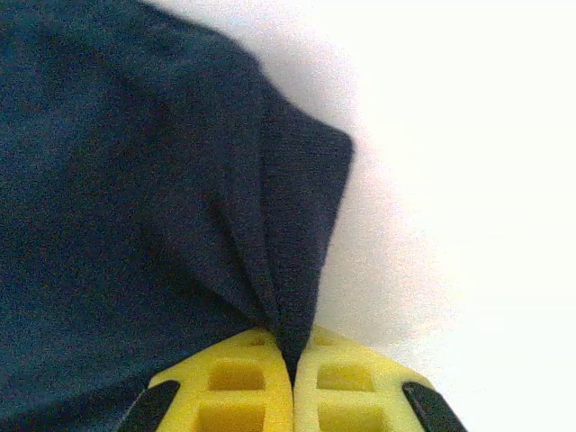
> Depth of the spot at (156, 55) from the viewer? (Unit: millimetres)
Looks like 87 millimetres.
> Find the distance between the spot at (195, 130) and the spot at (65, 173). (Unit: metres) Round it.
~0.04 metres
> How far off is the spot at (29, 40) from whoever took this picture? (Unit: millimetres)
Roughly 90 millimetres from the viewpoint.
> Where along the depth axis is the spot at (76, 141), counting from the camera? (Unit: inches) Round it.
4 inches or so.
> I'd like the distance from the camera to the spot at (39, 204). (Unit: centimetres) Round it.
The spot at (39, 204) sits about 9 centimetres away.
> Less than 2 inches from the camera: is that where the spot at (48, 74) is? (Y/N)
N
